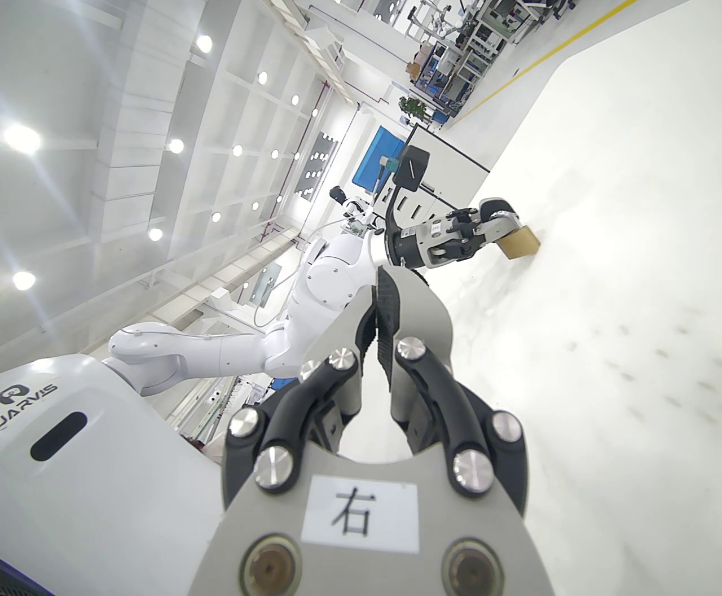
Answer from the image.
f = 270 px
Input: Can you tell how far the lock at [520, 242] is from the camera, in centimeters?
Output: 29.6 centimeters
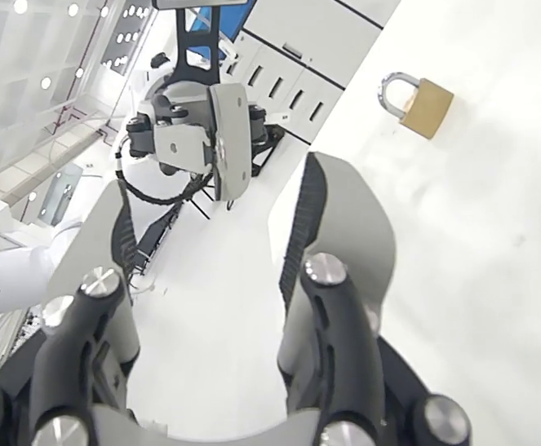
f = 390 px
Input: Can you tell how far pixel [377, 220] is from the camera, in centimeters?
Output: 10.9 centimeters
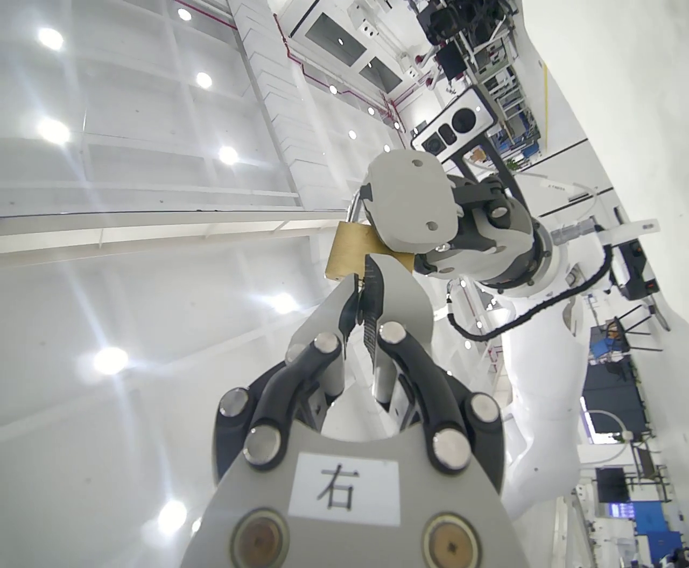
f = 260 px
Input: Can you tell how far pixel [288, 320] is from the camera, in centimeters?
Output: 327.9 centimeters
